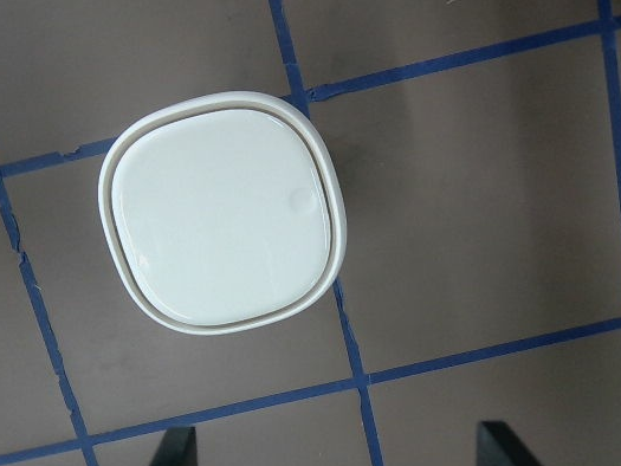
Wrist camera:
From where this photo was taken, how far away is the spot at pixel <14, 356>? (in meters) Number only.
0.446

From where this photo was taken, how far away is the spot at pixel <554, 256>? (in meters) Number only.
0.448

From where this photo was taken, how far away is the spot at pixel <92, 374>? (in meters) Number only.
0.453

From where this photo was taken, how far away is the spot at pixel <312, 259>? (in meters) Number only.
0.299

